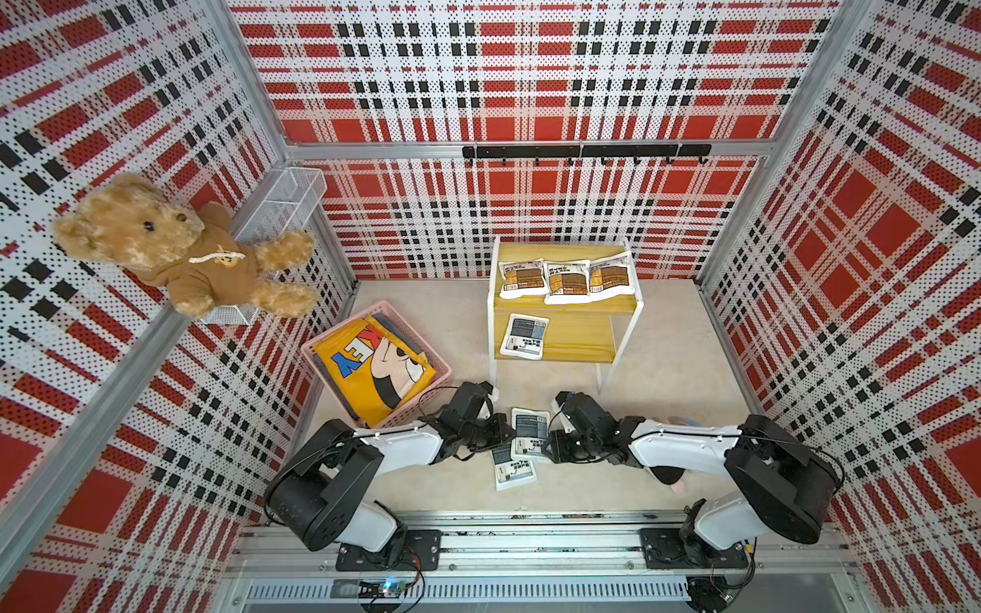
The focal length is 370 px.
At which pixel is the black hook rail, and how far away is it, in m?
(701, 151), 0.906 m
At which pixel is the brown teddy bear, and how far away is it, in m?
(201, 258), 0.555 m
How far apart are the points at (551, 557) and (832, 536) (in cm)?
59.5
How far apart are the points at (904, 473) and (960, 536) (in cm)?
10.2
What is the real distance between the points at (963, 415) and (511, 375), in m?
0.813
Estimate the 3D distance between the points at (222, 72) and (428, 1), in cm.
43.3
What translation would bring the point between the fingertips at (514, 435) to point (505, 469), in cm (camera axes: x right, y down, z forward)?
-2.2, 6.4, -3.9
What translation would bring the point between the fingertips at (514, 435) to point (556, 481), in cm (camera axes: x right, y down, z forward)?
9.4, 9.0, -4.4
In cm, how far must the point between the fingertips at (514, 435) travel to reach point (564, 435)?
14.2
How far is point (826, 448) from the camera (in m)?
0.802
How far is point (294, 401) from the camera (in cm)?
97.2
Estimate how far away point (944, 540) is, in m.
0.585
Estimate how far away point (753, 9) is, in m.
0.726
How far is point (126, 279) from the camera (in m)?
0.551
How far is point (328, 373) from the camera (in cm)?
92.2
